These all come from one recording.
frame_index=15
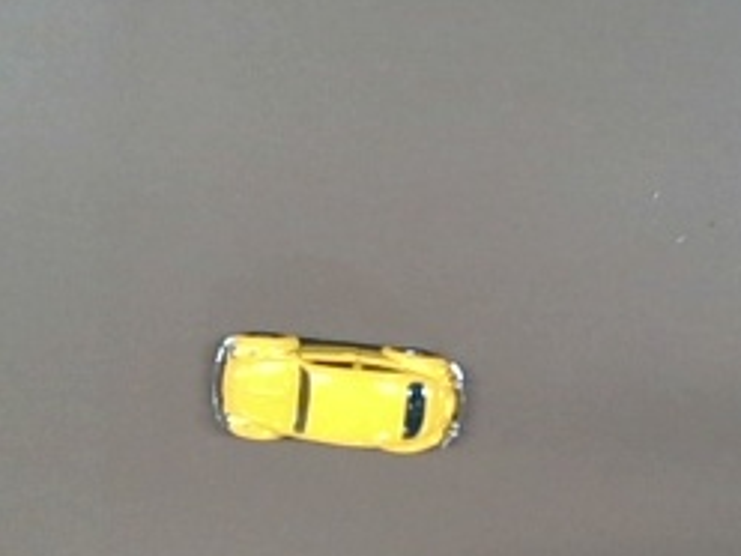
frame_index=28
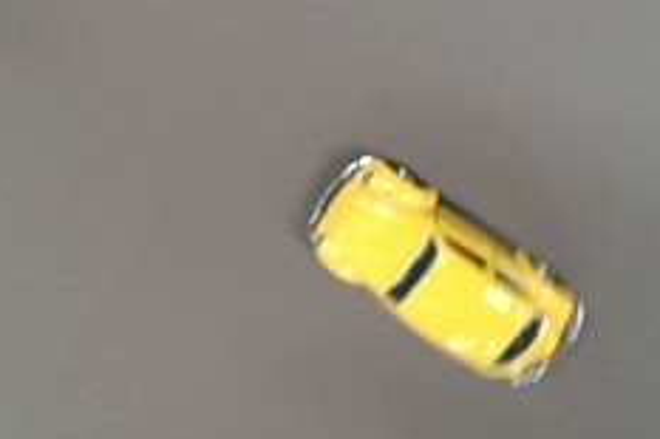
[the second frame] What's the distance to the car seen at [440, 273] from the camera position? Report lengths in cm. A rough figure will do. 41
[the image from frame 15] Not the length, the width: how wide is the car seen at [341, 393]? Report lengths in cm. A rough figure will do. 5
